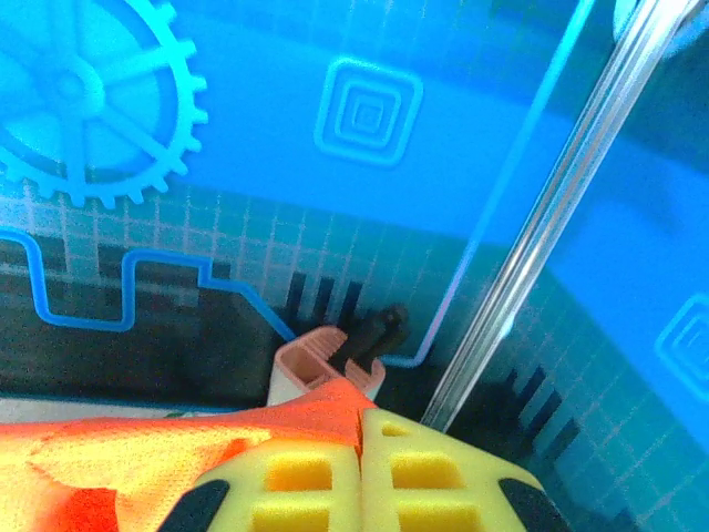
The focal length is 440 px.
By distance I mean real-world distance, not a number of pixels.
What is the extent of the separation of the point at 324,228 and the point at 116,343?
14.58 inches

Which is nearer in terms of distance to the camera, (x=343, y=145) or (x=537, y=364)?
(x=343, y=145)

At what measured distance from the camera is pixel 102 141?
0.503 meters

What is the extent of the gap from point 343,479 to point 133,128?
21.38 inches

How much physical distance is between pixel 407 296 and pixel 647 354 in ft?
1.068

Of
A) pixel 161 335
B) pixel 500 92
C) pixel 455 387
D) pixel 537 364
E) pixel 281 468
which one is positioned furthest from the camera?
pixel 455 387

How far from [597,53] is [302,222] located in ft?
1.340

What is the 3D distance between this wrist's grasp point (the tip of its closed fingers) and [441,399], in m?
0.741

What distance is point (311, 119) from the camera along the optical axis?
51.5cm

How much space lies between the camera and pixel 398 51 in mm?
482

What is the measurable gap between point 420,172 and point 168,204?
1.071 feet

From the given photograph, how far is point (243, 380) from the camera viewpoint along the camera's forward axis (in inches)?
28.93

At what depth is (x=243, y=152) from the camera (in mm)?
528

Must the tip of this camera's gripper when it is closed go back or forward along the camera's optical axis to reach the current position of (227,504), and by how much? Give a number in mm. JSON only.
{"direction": "back", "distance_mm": 36}

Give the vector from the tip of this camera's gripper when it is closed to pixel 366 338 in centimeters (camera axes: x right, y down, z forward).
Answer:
(1.1, 5.3, 46.8)

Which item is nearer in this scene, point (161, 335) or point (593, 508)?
point (593, 508)

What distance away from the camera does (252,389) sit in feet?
2.456

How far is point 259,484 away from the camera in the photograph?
2.45 inches

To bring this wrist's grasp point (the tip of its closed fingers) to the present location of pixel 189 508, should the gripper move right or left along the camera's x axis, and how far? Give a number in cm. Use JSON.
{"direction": "left", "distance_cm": 2.3}

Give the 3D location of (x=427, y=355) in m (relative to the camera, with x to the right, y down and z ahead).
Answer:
(0.122, 0.145, 0.745)

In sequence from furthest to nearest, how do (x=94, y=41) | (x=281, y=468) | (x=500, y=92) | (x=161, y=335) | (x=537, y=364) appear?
(x=161, y=335), (x=537, y=364), (x=500, y=92), (x=94, y=41), (x=281, y=468)

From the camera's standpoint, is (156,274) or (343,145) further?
(156,274)

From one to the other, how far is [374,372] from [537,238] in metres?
0.297

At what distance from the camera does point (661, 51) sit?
1.531 feet

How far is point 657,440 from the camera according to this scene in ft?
1.344

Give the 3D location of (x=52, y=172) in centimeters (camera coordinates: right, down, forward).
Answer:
(-36.5, -11.8, 51.6)

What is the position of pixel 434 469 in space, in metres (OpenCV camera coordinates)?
(0.013, 0.033, 0.071)
